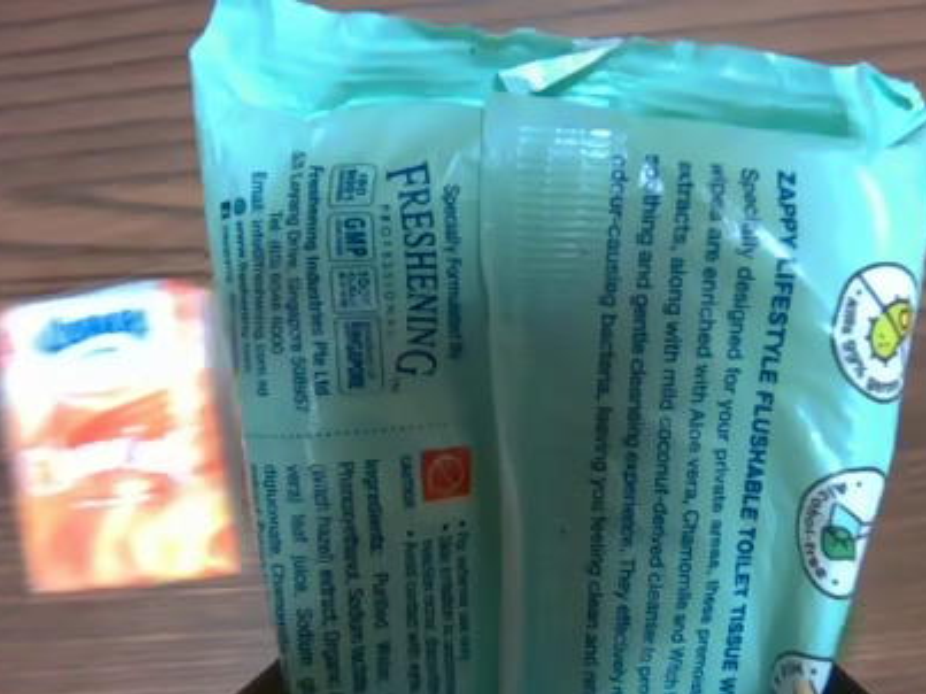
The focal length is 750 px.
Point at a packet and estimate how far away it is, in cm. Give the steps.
Pixel: (492, 313)
Edges: (242, 413), (894, 413)
Apparent span = 894 - 242 = 652 px
Physical span ~ 6.0 cm
Distance = focal length * physical span / apparent span = 750 * 6.0 / 652 = 6.9 cm
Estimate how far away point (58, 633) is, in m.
0.22
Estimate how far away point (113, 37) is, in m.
0.20
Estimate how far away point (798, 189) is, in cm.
6.5
